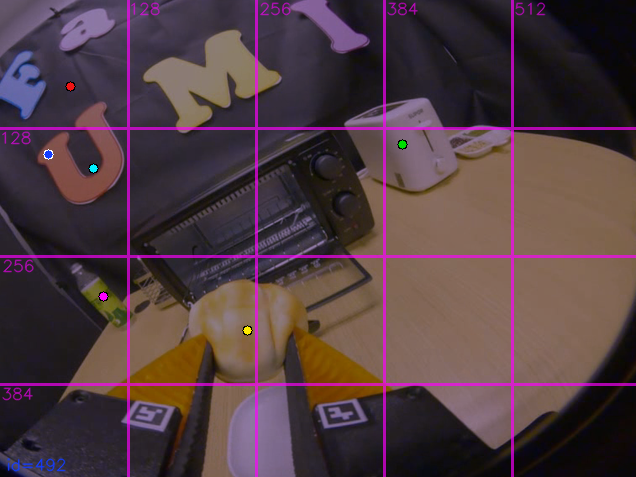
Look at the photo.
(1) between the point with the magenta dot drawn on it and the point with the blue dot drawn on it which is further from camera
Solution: the point with the blue dot drawn on it
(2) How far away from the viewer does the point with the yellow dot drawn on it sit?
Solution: 12.0 cm
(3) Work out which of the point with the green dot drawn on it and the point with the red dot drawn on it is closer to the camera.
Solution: the point with the green dot drawn on it
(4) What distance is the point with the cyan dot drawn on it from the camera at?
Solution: 59.4 cm
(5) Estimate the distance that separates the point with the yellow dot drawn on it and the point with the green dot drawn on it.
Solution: 40.3 cm
